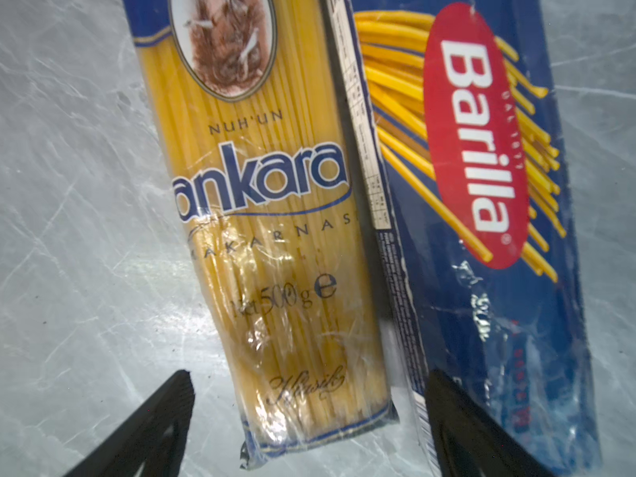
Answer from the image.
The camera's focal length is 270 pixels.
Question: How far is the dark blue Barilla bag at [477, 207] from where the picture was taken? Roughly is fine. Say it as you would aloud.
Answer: nine centimetres

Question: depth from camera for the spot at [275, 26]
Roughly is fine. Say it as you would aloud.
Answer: ten centimetres

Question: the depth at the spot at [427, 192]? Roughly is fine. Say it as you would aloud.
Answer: nine centimetres

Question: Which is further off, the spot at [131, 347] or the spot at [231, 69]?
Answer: the spot at [131, 347]

